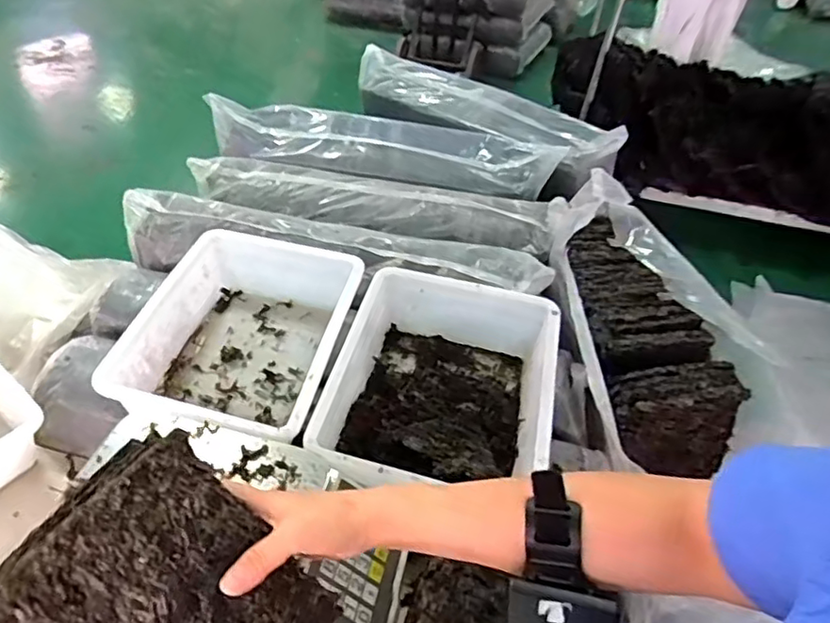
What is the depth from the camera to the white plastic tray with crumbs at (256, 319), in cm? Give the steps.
Edges: (101, 360), (314, 401)
Physical size across the view ≈ 32.2 cm
Apparent size = √((314 − 101)² + (401 − 360)²) = 217 px
Focal length ≈ 610 px
Distance = focal length × physical size / apparent size = 610 × 32.2 / 217 = 90.5 cm
